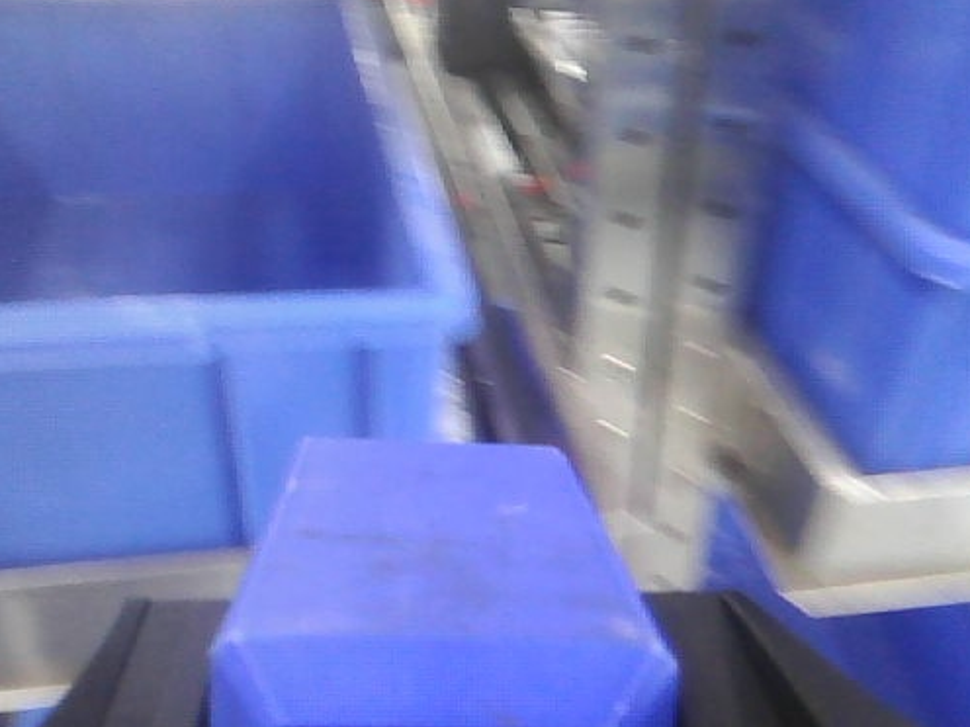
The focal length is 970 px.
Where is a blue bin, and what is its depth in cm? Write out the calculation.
Position in the image: (444, 673)
Edge pixels: (212, 670), (675, 670)
Size in pixels = 675 - 212 = 463 px
Actual size ≈ 3.9 cm
Distance from the camera = focal length × actual size / size in pixels = 970 × 3.9 / 463 = 8.2 cm
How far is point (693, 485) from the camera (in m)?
0.650
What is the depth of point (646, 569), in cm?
67.0
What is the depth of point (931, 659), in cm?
96.2
